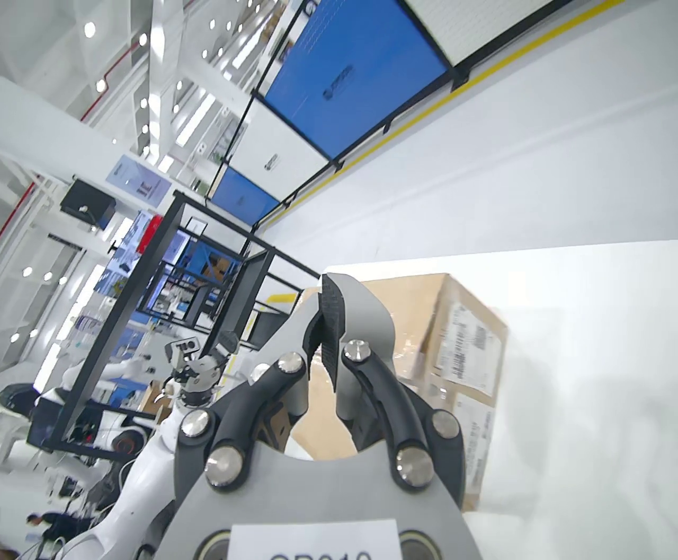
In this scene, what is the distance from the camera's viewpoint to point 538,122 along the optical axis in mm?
1145

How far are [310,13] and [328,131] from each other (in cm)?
106.9

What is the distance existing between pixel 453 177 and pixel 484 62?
3.335 feet

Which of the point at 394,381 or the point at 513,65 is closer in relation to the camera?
the point at 394,381

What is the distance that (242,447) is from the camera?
0.061 m

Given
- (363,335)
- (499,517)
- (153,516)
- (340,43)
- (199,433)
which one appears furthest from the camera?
(340,43)

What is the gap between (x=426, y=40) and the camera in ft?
5.376

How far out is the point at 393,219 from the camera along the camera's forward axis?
172.9 centimetres

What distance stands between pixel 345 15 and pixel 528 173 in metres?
1.667

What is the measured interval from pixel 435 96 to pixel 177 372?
2.559 metres

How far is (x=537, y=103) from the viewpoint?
1.183m

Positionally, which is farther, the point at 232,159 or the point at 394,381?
the point at 232,159

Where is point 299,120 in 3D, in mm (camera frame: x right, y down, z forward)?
(-313, -1679, 2716)

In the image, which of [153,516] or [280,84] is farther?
[280,84]

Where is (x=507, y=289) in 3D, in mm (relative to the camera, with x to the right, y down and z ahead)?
(262, 20, 364)

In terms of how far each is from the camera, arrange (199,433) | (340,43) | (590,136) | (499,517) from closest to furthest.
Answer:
1. (199,433)
2. (499,517)
3. (590,136)
4. (340,43)

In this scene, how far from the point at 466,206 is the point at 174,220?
1.310m

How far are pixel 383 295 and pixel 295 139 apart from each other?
299.7 cm

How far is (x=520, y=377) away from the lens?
303 millimetres

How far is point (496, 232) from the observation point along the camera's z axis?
1096 mm

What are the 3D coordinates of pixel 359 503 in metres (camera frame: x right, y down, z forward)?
(0.006, 0.046, 0.050)

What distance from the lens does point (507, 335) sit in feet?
1.096

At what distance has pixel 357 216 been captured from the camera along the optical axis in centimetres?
214.6
